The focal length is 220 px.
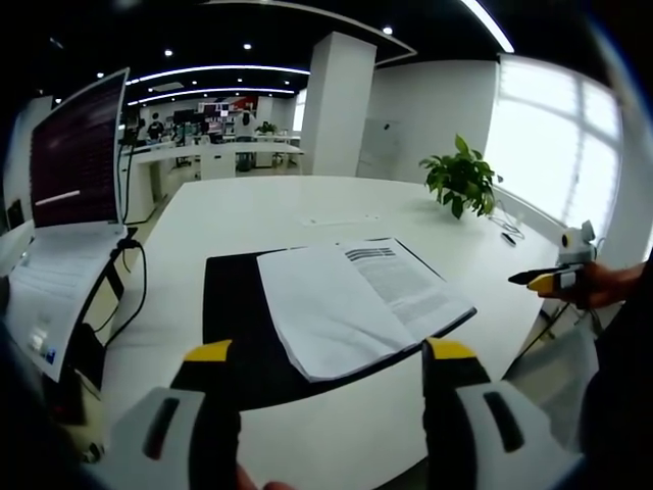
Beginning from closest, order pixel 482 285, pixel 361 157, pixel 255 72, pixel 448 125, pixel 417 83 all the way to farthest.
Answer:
pixel 482 285 → pixel 448 125 → pixel 417 83 → pixel 361 157 → pixel 255 72

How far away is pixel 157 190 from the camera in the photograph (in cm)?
232.9

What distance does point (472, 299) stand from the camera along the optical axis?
0.399 meters

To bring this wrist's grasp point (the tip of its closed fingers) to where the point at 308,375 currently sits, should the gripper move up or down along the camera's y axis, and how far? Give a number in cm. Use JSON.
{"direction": "down", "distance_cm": 10.4}

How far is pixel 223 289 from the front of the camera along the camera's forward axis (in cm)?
34.4

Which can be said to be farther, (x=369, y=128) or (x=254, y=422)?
(x=369, y=128)

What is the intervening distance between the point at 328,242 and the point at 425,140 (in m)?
2.860

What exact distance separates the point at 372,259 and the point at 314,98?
2.950 meters

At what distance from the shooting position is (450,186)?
825 millimetres

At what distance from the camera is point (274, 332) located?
288 mm

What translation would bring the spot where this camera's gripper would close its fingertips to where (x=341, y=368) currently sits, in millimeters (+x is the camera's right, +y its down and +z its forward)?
(12, 101, 132)

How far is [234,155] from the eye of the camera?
202.1cm

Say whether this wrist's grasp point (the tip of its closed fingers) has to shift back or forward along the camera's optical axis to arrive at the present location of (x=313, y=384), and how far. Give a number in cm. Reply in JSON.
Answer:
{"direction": "forward", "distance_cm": 11.1}

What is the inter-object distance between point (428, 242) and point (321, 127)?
2.542m

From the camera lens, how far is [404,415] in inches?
7.52

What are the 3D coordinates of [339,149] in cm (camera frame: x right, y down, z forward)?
(14.3, -137.4, 288.6)

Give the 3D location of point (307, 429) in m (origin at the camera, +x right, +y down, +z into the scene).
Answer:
(-0.024, 0.205, 0.173)

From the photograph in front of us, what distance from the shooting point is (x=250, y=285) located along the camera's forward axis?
1.200ft

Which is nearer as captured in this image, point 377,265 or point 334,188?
point 377,265

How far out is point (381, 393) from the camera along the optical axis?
0.221m

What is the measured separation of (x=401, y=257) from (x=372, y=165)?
11.332 ft

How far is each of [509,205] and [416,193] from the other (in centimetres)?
152.0

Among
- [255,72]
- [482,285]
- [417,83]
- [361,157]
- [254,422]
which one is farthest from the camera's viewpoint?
[255,72]

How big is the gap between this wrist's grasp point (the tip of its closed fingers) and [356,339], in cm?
19.3

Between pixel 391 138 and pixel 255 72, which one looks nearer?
pixel 391 138

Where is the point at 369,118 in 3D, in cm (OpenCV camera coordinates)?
(72.6, -225.8, 333.7)

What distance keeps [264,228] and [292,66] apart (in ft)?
17.703
